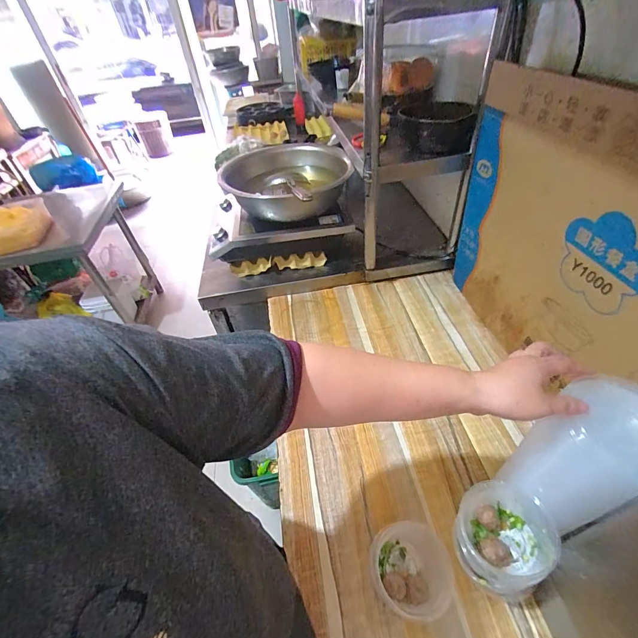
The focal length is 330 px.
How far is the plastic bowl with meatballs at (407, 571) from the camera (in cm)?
50.8
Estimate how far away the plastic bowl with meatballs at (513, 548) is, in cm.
46.2
